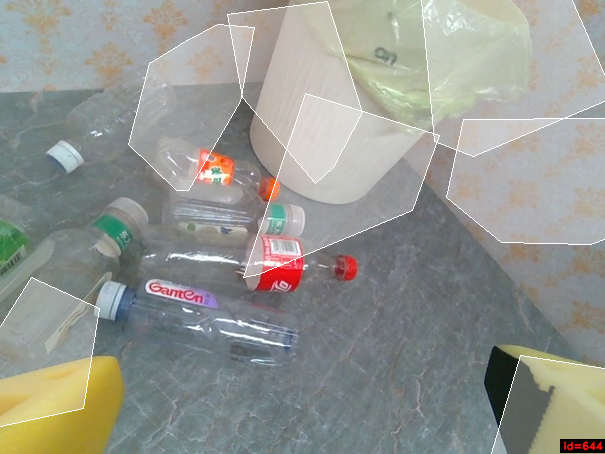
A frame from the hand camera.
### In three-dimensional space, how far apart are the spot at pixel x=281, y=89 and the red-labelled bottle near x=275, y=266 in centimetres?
22.8 centimetres

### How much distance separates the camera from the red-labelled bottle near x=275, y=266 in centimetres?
37.9 centimetres

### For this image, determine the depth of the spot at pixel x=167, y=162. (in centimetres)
41.4 centimetres

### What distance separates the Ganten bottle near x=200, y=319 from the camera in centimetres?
32.3 centimetres

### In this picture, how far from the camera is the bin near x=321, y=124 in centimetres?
44.6 centimetres

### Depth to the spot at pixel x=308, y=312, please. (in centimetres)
43.0 centimetres

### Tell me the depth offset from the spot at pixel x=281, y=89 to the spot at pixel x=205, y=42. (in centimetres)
8.8 centimetres

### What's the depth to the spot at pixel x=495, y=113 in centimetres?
62.0 centimetres

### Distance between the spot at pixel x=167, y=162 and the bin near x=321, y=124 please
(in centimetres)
18.4 centimetres

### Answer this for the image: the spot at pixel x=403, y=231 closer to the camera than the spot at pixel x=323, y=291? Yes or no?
no

